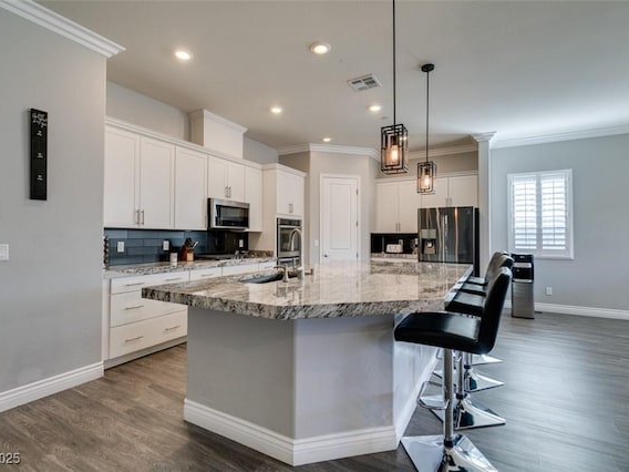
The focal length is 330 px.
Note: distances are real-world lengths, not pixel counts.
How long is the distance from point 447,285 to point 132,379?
255cm

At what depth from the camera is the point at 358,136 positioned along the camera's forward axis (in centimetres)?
522

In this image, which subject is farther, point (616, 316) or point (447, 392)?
point (616, 316)

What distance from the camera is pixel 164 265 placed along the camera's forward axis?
3522 millimetres

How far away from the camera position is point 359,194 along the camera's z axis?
19.1ft

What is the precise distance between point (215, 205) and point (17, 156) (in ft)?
6.86

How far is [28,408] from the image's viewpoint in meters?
2.23

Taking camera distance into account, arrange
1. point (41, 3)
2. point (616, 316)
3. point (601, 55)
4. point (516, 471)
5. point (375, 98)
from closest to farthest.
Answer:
point (516, 471)
point (41, 3)
point (601, 55)
point (375, 98)
point (616, 316)

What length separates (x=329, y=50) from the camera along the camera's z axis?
9.33ft

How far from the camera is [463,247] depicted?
514 cm

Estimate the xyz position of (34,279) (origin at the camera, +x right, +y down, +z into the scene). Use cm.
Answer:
(-200, 31, 236)

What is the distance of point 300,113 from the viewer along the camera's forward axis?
14.1 feet

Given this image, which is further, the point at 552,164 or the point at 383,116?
the point at 552,164

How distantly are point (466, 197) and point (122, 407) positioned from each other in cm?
531

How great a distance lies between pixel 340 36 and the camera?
265cm

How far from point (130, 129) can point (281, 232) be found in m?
2.46

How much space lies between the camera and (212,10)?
7.74 feet

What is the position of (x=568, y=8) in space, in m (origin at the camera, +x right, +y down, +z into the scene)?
(1.78, -1.60, 2.34)

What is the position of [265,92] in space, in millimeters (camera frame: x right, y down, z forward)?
(-548, -1590, 3679)

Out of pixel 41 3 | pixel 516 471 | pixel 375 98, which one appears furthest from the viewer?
pixel 375 98

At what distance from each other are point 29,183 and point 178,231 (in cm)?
186

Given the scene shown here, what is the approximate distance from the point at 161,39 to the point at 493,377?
12.9 ft

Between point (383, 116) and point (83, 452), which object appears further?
point (383, 116)
